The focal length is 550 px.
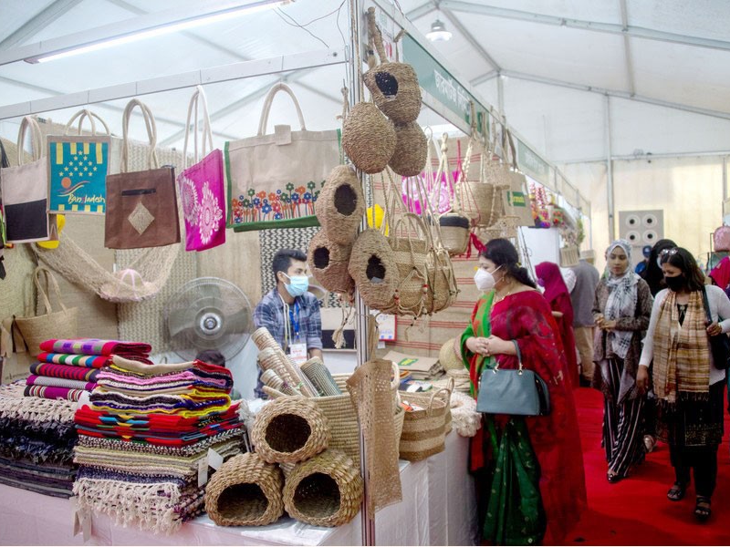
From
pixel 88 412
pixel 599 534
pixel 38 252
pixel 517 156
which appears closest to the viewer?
pixel 88 412

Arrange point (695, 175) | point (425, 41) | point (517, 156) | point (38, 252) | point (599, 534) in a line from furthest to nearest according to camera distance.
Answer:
point (695, 175) → point (517, 156) → point (38, 252) → point (599, 534) → point (425, 41)

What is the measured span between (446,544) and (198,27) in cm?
516

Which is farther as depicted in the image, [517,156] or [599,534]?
[517,156]

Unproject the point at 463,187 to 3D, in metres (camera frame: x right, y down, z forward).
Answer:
(0.52, -0.46, 2.92)

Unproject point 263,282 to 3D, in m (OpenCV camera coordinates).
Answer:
(-0.90, 0.08, 4.95)

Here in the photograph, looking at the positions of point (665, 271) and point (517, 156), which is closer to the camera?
point (665, 271)

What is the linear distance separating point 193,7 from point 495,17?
23.5 ft

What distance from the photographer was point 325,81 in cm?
795

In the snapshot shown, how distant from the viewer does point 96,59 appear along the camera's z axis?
538 cm

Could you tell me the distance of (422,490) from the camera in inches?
88.5

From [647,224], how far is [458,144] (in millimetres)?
7978

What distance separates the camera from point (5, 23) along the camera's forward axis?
14.4 feet

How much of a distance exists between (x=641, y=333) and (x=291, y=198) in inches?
112

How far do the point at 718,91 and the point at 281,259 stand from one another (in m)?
8.63

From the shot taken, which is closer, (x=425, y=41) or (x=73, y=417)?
(x=73, y=417)

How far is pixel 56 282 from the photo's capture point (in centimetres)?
356

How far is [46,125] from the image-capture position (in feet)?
11.5

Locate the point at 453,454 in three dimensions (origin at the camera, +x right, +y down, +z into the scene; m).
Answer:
(0.42, 0.87, 2.67)

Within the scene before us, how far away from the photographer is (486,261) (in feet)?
9.18

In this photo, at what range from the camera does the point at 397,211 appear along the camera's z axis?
3584mm

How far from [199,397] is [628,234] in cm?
1036

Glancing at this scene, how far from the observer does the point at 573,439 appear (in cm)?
275
